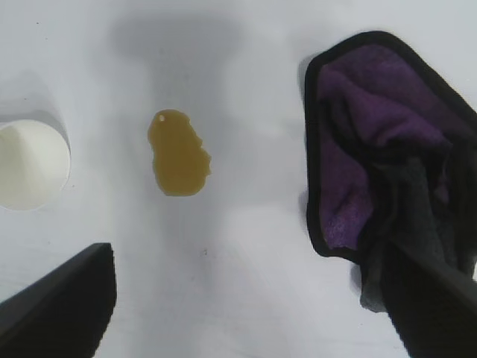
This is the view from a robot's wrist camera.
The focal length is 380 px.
What is the true length of the stain at 181,164, not its size in pixels?
A) 4 centimetres B) 7 centimetres
=> B
How far from the camera would you say the stain at 181,164 is?
A) 134 centimetres B) 82 centimetres C) 51 centimetres D) 31 centimetres
=> D
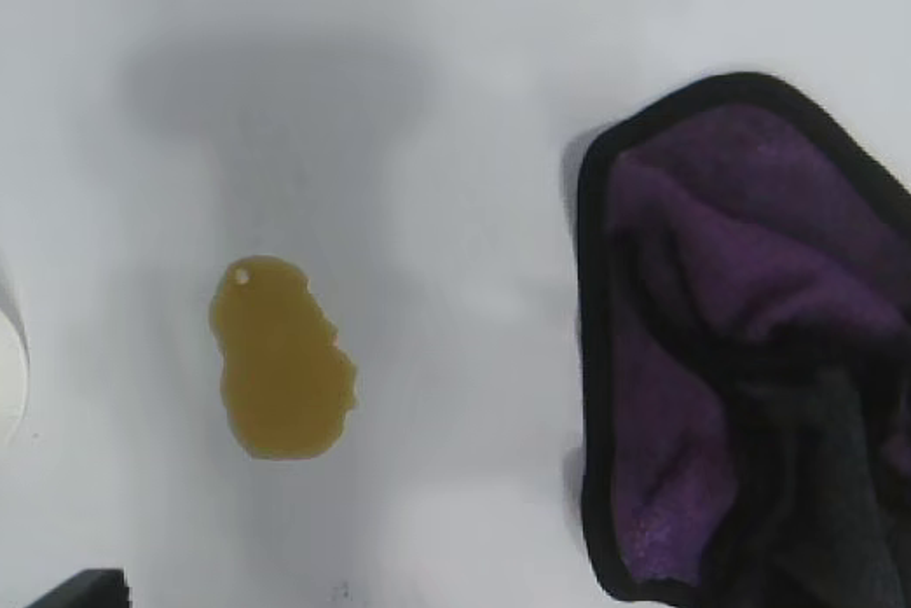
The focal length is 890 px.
How far from the camera would you say the stain at 288,383 is?
A) 31 centimetres B) 49 centimetres C) 119 centimetres D) 76 centimetres
=> A
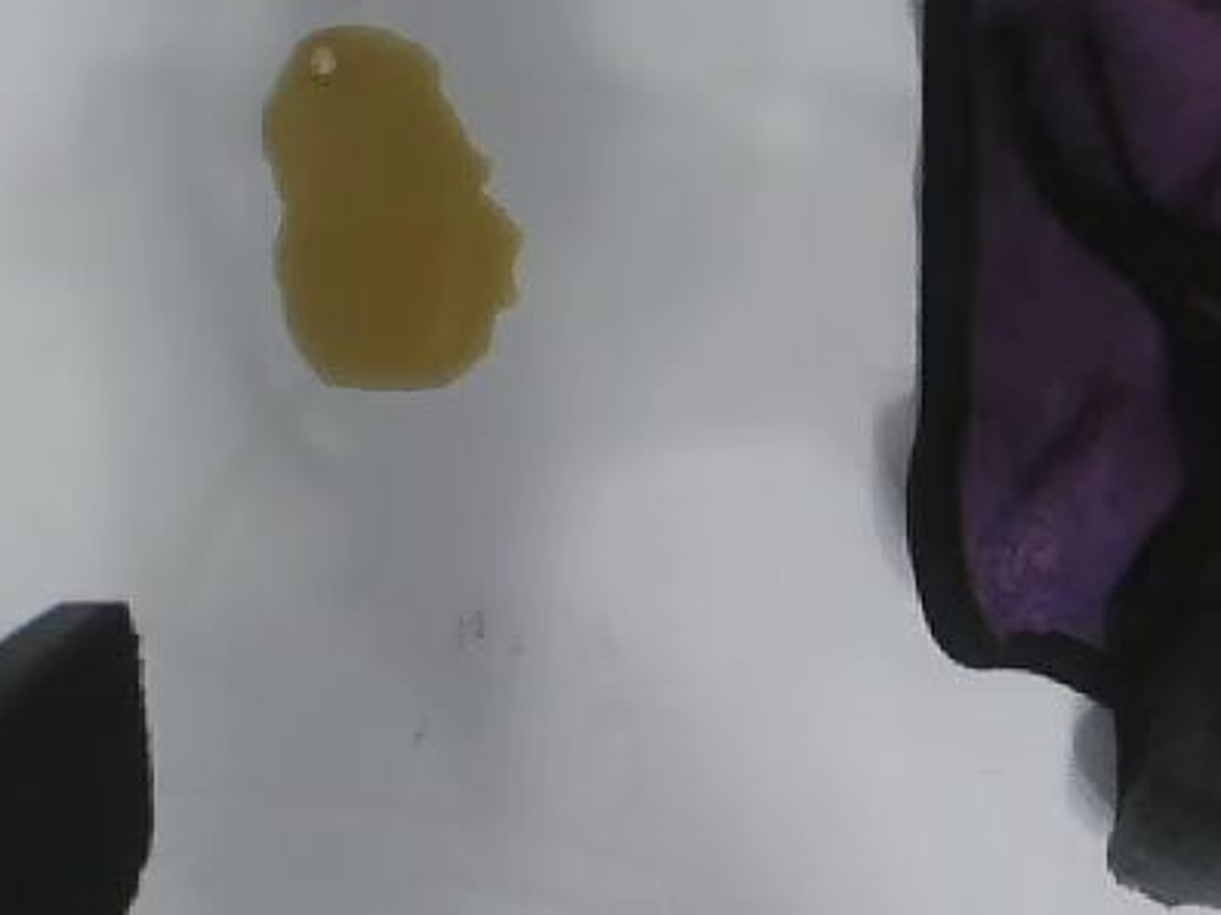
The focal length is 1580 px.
How far from the camera would you say the stain at 393,260 is?
A) 305 centimetres B) 142 centimetres C) 66 centimetres D) 31 centimetres
=> D
